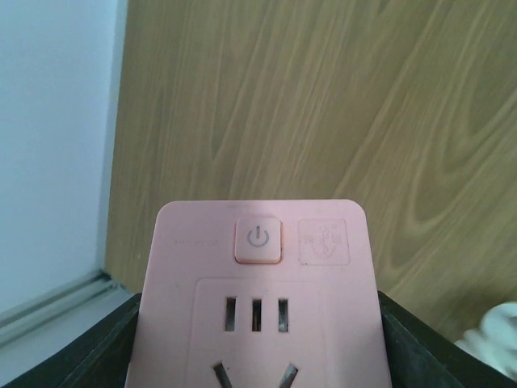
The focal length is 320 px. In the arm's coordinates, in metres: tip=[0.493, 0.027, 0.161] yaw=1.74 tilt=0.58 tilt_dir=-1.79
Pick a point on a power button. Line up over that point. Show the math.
Power button: at (257, 234)
Spot straight below the gripper: (259, 311)
Offset right in the picture ≈ 0.004 m
Offset up in the picture ≈ 0.027 m
Picture right, in the arm's axes = (cos(yaw), sin(yaw)) = (cos(1.74), sin(1.74)) = (-0.168, 0.986)
Picture up, in the arm's axes = (-sin(yaw), cos(yaw)) = (-0.986, -0.168)
Move = offset right * picture right + offset up * picture up = 0.004 * (-0.168, 0.986) + 0.027 * (-0.986, -0.168) = (-0.027, -0.001) m
Goal = tip + move = (0.493, 0.027) + (-0.027, -0.001) = (0.466, 0.026) m
Length of the move = sqrt((-0.027)^2 + (-0.001)^2) = 0.027 m
Lined up before the move (within 0.02 m)? 0.027 >= 0.02, so no
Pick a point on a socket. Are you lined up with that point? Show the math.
Socket: at (259, 295)
Spot straight below the gripper: (259, 311)
Offset right in the picture ≈ 0.009 m
Offset up in the picture ≈ 0.015 m
Picture right, in the arm's axes = (cos(yaw), sin(yaw)) = (cos(1.74), sin(1.74)) = (-0.168, 0.986)
Picture up, in the arm's axes = (-sin(yaw), cos(yaw)) = (-0.986, -0.168)
Move = offset right * picture right + offset up * picture up = 0.009 * (-0.168, 0.986) + 0.015 * (-0.986, -0.168) = (-0.016, 0.006) m
Goal = tip + move = (0.493, 0.027) + (-0.016, 0.006) = (0.477, 0.033) m
Length of the move = sqrt((-0.016)^2 + 0.006^2) = 0.017 m
Lined up (within 0.02 m)? 0.017 < 0.02, so yes
